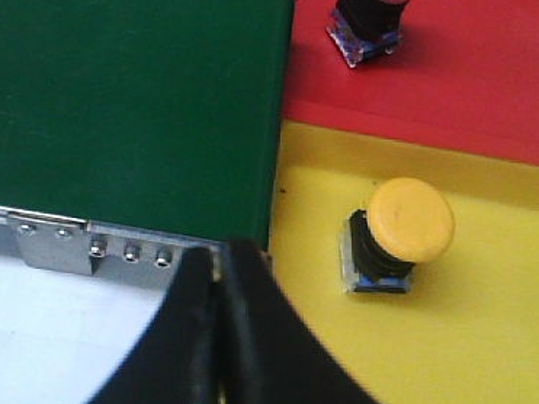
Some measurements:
Input: if the hand moves 320 mm straight ahead, does it still fall short of the yellow tray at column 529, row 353
(yes/no)
Output: No.
Input: if the hand moves 80 mm straight ahead, does it still fall short of the yellow button at column 410, row 217
(yes/no)
Output: Yes.
Input: does the gripper need to shift right to line up with the yellow tray
(yes/no)
Output: Yes.
